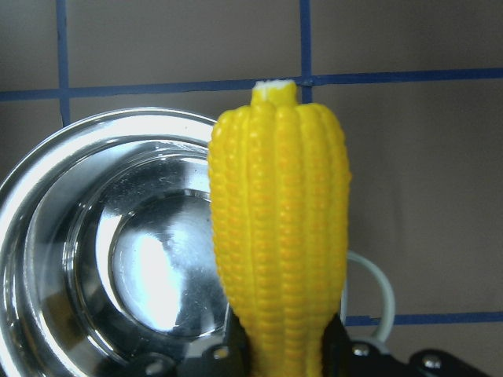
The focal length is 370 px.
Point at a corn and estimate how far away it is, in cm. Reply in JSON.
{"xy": [280, 176], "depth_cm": 11.6}
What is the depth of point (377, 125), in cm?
35.8
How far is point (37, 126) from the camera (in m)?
0.370
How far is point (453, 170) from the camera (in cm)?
35.6
